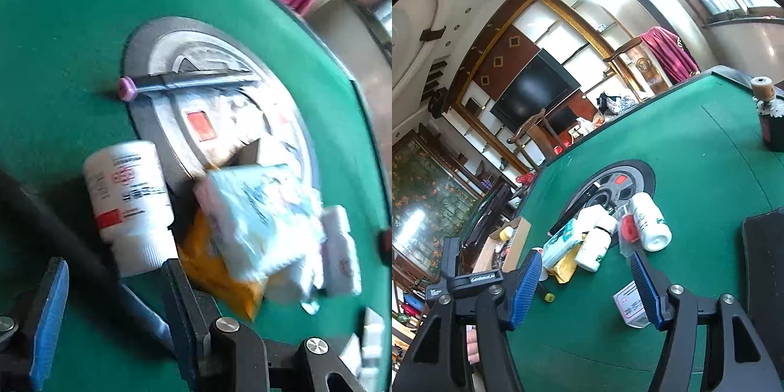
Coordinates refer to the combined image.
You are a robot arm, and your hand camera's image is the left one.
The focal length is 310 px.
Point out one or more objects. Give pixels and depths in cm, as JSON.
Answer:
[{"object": "pink-capped pen", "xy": [188, 81], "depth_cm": 20.4}, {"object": "white pill bottle", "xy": [131, 203], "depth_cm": 12.3}, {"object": "green table", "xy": [38, 34], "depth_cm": 15.5}]

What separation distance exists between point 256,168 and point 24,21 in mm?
170

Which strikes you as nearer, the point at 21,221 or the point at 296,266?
the point at 21,221

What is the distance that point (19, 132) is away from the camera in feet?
0.427

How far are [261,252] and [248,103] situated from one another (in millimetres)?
167

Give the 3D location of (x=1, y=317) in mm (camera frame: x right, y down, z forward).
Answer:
(-51, 34, 67)

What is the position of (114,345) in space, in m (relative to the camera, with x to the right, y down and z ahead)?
(-0.035, 0.071, 0.129)

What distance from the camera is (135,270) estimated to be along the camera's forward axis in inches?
4.81

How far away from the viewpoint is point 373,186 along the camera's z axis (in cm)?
46.8

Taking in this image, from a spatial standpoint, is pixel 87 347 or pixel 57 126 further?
pixel 57 126

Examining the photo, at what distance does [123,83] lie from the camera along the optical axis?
16.8 centimetres

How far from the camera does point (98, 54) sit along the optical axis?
17.9cm

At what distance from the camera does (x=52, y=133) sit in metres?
0.142

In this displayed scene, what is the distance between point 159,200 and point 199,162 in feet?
0.258

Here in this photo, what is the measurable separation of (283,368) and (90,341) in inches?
3.58

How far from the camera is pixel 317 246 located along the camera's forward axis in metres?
0.176

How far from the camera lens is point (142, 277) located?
5.86 inches

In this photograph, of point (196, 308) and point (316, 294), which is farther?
point (316, 294)
